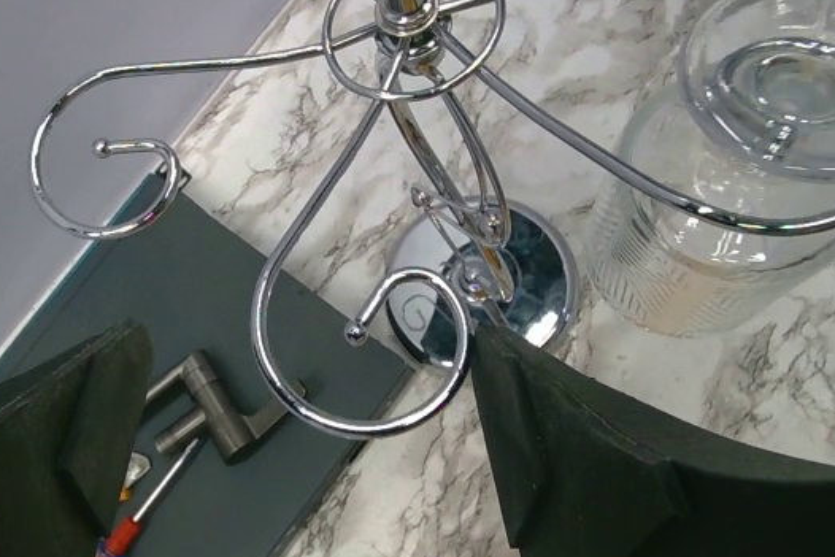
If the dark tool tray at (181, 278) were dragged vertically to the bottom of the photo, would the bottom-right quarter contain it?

no

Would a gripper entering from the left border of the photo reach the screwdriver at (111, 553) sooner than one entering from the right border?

yes

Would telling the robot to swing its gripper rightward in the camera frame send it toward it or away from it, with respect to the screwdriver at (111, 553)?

away from it

